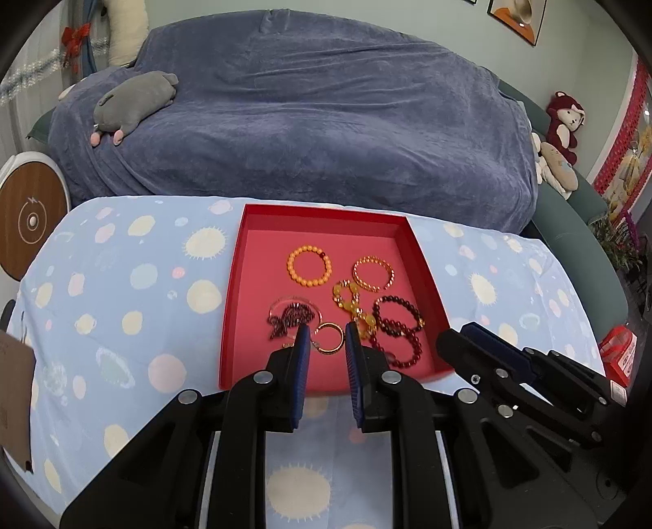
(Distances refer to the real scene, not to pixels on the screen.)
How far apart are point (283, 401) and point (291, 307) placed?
0.223 m

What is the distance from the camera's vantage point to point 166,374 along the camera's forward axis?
21.1 centimetres

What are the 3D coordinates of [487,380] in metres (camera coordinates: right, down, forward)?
(0.075, 0.054, 0.090)

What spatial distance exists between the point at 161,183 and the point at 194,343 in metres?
0.735

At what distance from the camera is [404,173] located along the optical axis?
2.637ft

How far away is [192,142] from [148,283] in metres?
0.618

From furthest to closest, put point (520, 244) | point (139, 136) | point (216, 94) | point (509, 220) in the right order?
point (509, 220)
point (216, 94)
point (139, 136)
point (520, 244)

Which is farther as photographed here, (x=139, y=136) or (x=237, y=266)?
(x=139, y=136)

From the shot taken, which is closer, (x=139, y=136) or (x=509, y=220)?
(x=139, y=136)

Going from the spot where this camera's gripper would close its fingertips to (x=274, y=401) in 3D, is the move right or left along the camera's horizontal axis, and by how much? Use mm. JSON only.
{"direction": "left", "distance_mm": 17}

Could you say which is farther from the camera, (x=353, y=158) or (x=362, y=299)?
(x=353, y=158)

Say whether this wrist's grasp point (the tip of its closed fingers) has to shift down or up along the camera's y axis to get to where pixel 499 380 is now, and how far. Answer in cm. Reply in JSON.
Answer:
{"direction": "down", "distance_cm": 1.7}

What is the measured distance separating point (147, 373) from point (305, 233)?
0.289 meters

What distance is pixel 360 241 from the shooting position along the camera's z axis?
15.14 inches

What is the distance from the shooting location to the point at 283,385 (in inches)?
3.09

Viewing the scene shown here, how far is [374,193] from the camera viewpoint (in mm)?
846

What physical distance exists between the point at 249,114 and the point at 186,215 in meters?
0.653

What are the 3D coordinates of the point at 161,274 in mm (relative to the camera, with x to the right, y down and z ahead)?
(-223, 14, 287)

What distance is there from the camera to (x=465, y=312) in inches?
13.11

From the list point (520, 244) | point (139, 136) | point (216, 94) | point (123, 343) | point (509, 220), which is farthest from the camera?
point (509, 220)

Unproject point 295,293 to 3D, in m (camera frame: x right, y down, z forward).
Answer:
(-0.038, 0.035, 0.308)

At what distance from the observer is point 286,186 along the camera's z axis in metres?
0.804

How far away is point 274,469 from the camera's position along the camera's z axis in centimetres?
17.6

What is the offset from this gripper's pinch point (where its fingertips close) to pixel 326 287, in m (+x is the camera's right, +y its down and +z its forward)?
(0.001, -0.006, 0.191)

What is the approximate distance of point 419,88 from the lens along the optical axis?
36.10 inches

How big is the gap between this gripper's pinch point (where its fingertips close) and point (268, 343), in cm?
15.4

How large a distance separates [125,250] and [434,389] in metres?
0.474
